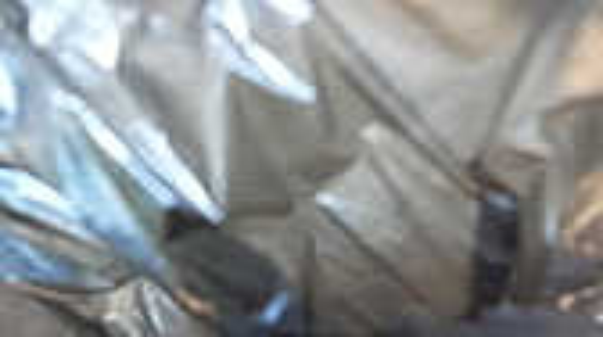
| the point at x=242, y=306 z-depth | 12.0 cm |
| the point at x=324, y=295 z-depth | 13.4 cm |
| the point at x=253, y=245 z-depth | 15.7 cm |
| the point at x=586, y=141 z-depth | 16.6 cm |
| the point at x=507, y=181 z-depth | 16.5 cm |
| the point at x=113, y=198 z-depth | 12.0 cm |
